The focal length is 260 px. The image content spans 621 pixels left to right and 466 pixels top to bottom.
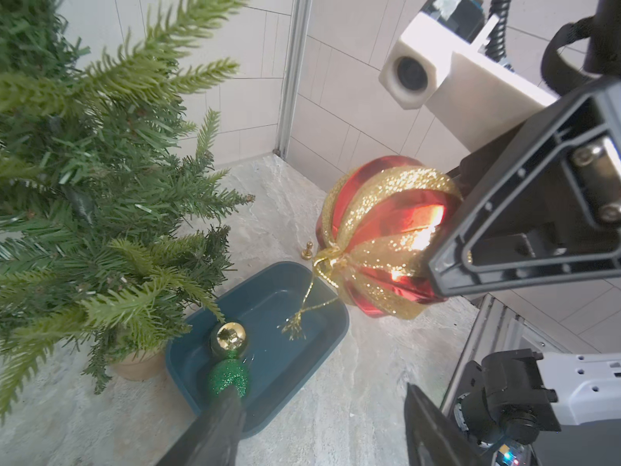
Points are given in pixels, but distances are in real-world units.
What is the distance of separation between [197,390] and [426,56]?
0.403 m

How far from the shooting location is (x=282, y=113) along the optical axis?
0.782 m

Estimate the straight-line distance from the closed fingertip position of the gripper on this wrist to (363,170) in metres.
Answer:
0.090

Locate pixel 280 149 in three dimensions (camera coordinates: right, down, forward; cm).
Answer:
(-9.2, -24.8, 84.6)

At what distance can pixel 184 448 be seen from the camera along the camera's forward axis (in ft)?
0.207

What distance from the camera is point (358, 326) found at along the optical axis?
1.527ft

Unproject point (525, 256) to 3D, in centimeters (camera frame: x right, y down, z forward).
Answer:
(8.9, 0.9, 10.2)

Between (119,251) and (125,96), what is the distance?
0.092 m

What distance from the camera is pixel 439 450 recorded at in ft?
0.201

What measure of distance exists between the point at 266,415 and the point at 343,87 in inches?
26.22

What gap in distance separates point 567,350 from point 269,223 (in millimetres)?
718

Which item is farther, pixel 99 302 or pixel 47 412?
pixel 47 412

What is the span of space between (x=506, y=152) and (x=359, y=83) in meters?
0.614

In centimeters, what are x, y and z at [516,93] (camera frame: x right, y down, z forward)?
(10.3, -6.5, 12.6)

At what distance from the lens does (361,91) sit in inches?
25.10

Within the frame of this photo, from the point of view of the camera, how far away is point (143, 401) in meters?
0.328

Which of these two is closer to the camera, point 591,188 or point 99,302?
point 591,188

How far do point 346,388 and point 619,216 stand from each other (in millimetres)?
379

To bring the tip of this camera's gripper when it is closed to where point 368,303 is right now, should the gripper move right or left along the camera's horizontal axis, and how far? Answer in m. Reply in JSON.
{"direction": "right", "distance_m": 0.021}

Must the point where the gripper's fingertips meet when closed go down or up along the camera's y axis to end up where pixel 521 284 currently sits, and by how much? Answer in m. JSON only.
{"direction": "up", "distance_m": 0.035}

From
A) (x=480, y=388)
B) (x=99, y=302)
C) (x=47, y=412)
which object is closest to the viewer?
(x=99, y=302)

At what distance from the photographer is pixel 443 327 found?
19.86 inches

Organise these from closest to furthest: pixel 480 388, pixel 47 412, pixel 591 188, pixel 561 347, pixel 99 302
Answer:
pixel 591 188 → pixel 99 302 → pixel 47 412 → pixel 480 388 → pixel 561 347

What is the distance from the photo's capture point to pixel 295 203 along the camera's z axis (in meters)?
0.665

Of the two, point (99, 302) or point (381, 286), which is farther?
point (99, 302)

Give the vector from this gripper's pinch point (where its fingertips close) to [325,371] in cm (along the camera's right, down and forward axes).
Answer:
(1.9, 14.9, 30.5)

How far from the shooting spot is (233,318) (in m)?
0.417
